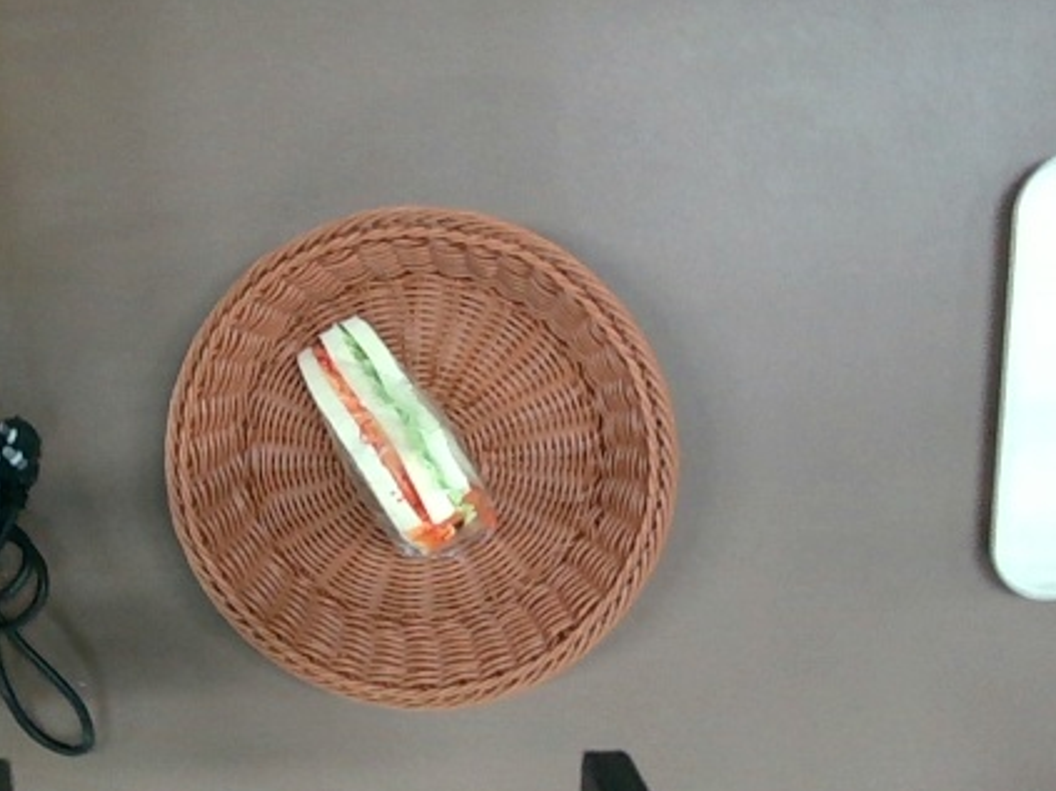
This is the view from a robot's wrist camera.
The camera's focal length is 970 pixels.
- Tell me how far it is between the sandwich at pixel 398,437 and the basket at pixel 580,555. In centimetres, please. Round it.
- 15 cm
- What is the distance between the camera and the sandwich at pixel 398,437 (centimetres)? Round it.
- 51 cm
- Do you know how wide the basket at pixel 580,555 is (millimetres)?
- 294 mm
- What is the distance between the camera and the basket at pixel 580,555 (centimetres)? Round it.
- 59 cm
